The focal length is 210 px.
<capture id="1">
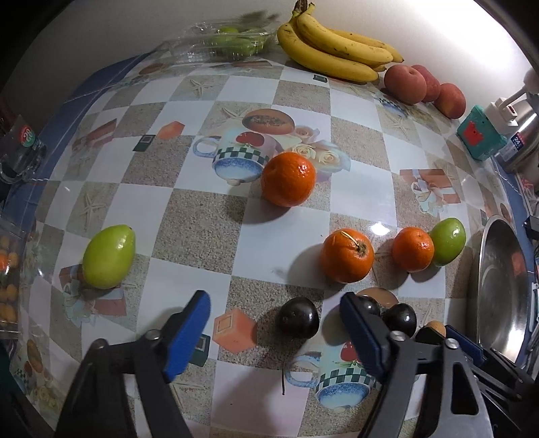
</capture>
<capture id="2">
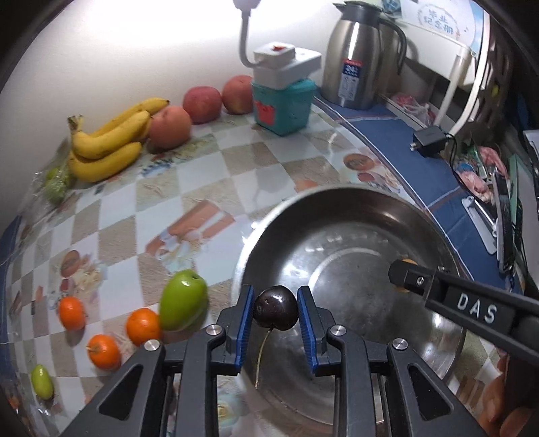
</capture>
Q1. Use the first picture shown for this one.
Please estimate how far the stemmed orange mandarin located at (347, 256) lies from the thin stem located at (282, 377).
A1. ~3.7 inches.

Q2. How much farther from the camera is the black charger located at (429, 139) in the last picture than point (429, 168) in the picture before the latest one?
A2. 3.2 inches.

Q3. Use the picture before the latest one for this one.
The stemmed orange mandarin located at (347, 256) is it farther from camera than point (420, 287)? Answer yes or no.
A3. No.

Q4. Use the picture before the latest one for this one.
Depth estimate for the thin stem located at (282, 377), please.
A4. ~4.7 inches.

